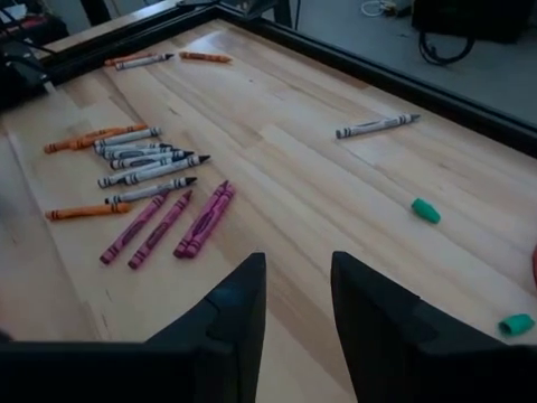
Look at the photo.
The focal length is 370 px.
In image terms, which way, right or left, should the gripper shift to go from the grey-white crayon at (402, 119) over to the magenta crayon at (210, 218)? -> left
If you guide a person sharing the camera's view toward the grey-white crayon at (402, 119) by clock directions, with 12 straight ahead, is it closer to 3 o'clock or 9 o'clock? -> 3 o'clock
